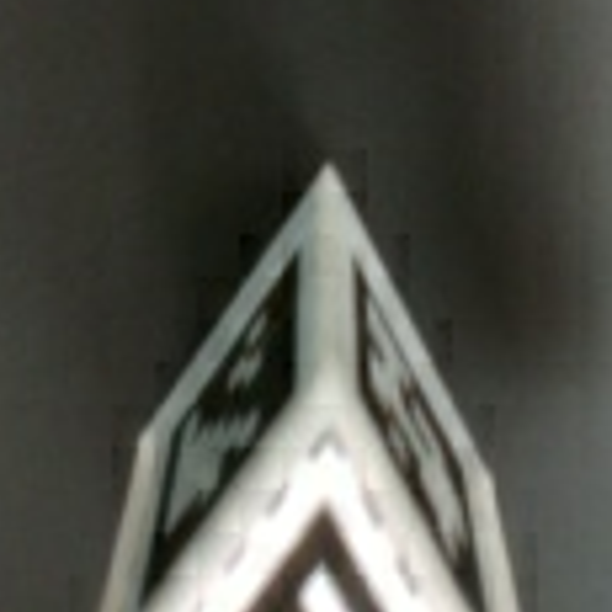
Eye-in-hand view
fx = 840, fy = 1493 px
### Along the viewing direction, how far away is the spot at (x=204, y=162)? Say it as you would aloud.
Ten centimetres

### Along the viewing direction, how far away is the spot at (x=109, y=162)? Say it as you would aloud.
Ten centimetres

### Along the viewing direction, how far away is the spot at (x=188, y=146)? Say it as you would aloud.
Nine centimetres

### Along the viewing direction, how far away is the spot at (x=284, y=290)? Say it as you would aloud.
Nine centimetres

### Along the viewing direction, how far away is the spot at (x=332, y=385)? Say it as you would aloud.
Seven centimetres

### Along the viewing direction, how far away is the spot at (x=258, y=412)? Say it as you would aloud.
Eight centimetres

### What's the camera's distance to the spot at (x=156, y=396)? Say it as you would aloud.
Ten centimetres

